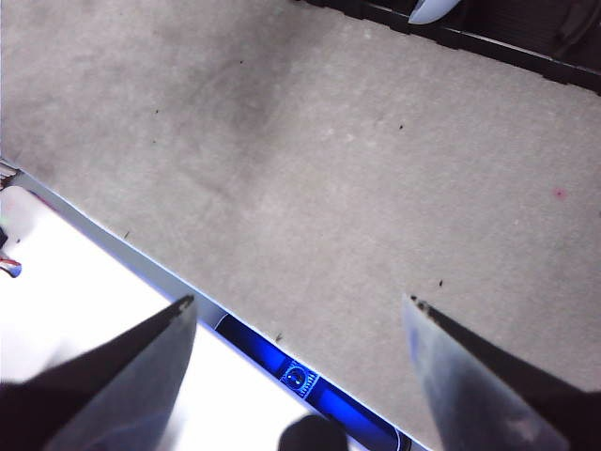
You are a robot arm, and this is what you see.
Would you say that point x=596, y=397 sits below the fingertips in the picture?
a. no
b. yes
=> b.
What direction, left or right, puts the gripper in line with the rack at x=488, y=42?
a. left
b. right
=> b.
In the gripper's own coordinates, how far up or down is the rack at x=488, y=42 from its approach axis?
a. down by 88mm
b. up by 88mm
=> b.
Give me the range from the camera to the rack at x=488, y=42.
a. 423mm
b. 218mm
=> a.
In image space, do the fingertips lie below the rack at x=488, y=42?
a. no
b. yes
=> b.
